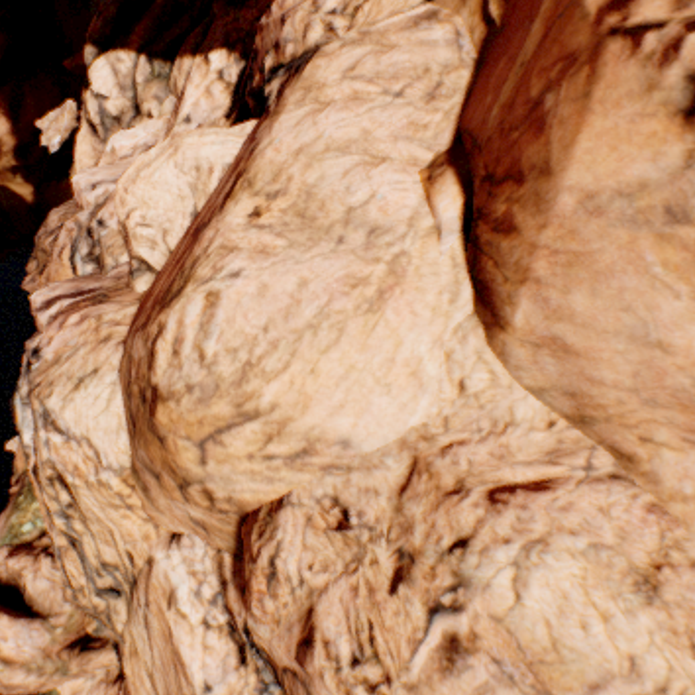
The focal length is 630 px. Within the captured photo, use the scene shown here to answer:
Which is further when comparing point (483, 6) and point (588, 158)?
point (483, 6)

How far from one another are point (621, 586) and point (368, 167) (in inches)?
192

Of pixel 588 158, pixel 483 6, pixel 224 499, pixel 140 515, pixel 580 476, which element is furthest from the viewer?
pixel 140 515

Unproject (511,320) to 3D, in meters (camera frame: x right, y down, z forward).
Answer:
(1.53, -0.30, 6.45)

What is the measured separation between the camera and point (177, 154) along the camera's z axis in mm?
9456

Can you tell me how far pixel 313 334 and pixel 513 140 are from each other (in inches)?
111

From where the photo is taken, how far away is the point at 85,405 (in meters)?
8.58

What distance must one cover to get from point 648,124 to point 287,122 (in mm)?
4431

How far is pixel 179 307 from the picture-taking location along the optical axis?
22.6 ft

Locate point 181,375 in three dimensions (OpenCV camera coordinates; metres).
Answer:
(-1.81, 0.29, 6.65)

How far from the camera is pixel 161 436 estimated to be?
6.88m

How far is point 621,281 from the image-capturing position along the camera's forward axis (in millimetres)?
5718

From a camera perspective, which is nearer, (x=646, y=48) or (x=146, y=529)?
(x=646, y=48)

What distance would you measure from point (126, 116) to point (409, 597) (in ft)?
53.4

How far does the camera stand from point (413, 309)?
6969 millimetres

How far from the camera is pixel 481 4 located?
822cm

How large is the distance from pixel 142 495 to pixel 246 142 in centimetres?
537

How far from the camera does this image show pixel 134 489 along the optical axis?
8.52 meters

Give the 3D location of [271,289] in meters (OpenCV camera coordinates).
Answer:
(-0.87, -0.66, 6.91)

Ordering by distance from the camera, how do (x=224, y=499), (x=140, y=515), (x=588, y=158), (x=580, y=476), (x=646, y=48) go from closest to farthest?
(x=646, y=48) → (x=588, y=158) → (x=580, y=476) → (x=224, y=499) → (x=140, y=515)

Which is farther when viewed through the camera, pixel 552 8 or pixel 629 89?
pixel 552 8

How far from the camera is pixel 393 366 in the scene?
22.4ft

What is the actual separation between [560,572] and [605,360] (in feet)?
6.07
